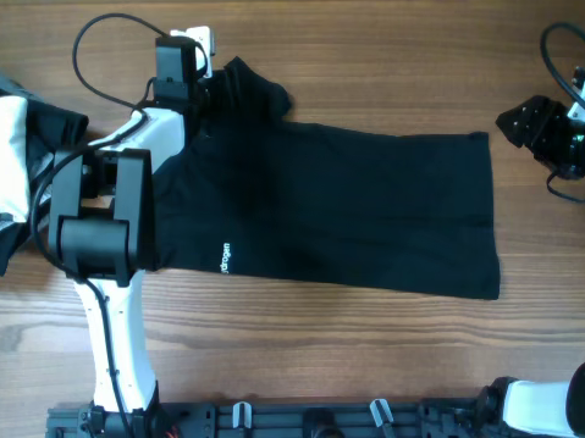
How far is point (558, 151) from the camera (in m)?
0.685
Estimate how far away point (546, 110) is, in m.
0.687
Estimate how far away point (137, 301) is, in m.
0.640
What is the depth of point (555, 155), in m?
0.694
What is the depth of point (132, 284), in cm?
59.5
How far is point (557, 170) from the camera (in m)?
0.718
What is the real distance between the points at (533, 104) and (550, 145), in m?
0.057
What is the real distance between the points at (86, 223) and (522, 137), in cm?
53.0
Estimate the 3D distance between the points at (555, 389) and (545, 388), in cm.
2.5
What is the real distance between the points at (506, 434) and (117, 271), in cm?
54.2
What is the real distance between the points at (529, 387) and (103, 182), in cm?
53.1
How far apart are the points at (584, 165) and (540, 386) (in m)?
0.261
